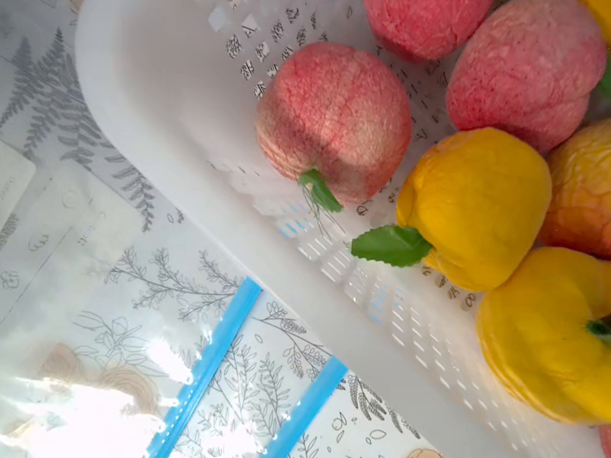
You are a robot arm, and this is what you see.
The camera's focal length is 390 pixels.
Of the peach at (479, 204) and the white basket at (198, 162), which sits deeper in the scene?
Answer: peach
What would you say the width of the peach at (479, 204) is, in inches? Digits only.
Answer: 2.2
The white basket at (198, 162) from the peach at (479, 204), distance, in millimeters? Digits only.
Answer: 102
